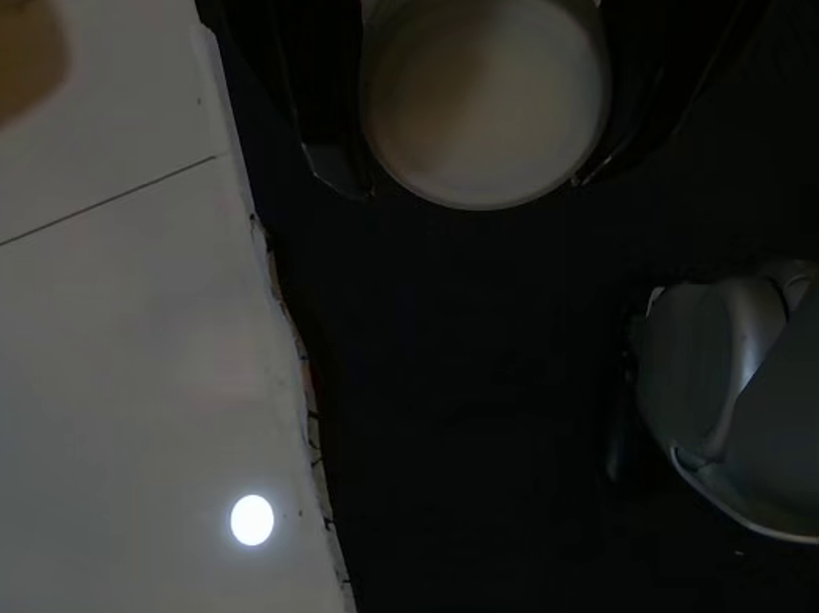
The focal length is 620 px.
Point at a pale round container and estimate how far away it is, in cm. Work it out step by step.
Pixel: (481, 88)
Opposite edges: (367, 68), (609, 68)
Size in pixels = 609 − 367 = 242 px
True size ≈ 3.3 cm
Depth = focal length × true size ÷ size in pixels = 620 × 3.3 ÷ 242 = 8.5 cm
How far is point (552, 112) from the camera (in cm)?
8.7
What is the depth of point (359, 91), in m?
0.085
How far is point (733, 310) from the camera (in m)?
0.256
